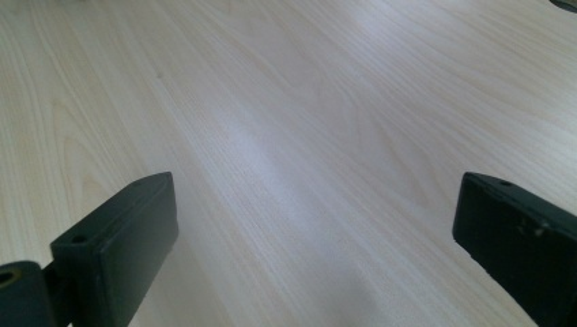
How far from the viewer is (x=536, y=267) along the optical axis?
0.223 feet

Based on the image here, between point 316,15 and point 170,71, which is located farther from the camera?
point 316,15

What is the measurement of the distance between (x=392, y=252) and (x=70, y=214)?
19.9cm

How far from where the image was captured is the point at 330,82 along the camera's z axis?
0.768 ft

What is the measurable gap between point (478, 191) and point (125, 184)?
7.69 inches

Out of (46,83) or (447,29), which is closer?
(46,83)

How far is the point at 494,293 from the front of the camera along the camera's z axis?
15.8 centimetres

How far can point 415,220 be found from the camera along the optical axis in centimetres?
17.9

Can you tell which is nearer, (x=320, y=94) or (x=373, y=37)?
(x=320, y=94)

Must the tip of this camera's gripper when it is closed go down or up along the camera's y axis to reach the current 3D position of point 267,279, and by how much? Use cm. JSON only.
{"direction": "down", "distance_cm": 5.8}

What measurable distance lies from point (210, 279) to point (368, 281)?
87 mm

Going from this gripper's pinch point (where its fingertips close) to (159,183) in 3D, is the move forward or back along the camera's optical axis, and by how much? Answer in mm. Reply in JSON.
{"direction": "back", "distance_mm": 28}

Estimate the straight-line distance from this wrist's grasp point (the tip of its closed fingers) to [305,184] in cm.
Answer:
8.0

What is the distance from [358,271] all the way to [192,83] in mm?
184

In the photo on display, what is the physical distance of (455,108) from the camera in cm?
22.0

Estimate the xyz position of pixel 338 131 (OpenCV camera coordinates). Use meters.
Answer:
(0.036, -0.023, 0.211)

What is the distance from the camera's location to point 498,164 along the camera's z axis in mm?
196

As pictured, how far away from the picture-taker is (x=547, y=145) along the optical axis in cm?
20.2

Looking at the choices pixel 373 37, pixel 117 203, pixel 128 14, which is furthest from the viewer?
pixel 128 14

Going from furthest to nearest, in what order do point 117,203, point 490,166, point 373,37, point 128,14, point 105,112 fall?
point 128,14, point 373,37, point 105,112, point 490,166, point 117,203

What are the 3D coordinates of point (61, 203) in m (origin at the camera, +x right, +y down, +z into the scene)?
(-0.145, 0.026, 0.188)

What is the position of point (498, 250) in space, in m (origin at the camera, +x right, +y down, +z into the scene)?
(0.056, 0.023, 0.078)

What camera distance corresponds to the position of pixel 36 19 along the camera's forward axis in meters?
0.28

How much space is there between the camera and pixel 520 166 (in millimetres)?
195

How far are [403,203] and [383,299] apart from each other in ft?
0.19

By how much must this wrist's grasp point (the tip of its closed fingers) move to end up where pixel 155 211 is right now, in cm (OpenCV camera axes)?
(-4.4, 0.7, -3.3)

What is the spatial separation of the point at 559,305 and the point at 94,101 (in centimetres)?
27.9
